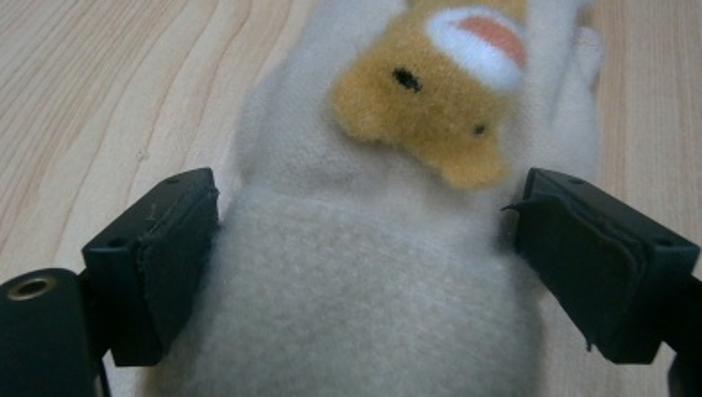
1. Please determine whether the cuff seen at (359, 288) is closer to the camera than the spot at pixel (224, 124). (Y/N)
Y
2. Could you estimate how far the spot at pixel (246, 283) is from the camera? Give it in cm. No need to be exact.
8 centimetres
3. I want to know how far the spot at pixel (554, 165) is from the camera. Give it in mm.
106 millimetres
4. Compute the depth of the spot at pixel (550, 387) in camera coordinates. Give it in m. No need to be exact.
0.10 metres
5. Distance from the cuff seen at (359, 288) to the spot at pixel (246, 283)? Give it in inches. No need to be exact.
1 inch
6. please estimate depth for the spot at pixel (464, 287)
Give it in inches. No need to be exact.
3 inches
